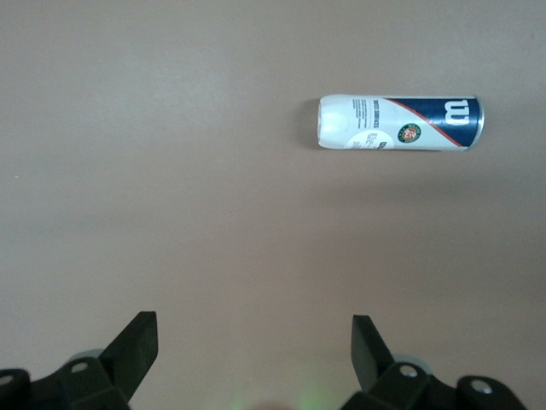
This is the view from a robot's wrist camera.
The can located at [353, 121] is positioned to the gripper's right.
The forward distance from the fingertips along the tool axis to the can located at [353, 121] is 289 mm.
